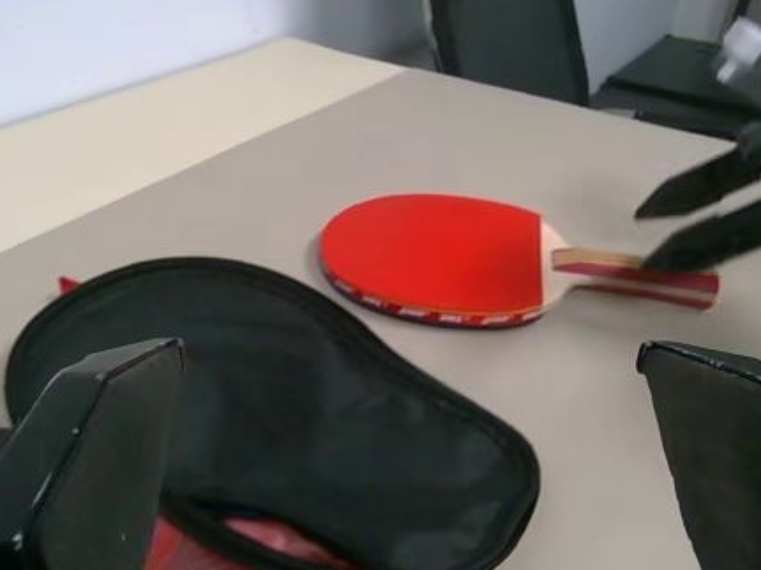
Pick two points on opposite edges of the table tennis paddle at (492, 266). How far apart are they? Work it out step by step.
Real size ≈ 24.5 cm
Edges: (320, 242), (716, 298)
Size in pixels = √((716 − 320)² + (298 − 242)²) = 400 px
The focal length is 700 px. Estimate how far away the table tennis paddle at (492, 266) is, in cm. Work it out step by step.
Depth = focal length × real size / size in pixels = 700 × 24.5 / 400 = 42.9 cm
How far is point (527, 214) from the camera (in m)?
0.49
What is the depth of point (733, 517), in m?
0.08
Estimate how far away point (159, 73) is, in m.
0.79
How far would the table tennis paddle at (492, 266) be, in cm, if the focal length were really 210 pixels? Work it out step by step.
Depth = focal length × real size / size in pixels = 210 × 24.5 / 400 = 12.9 cm
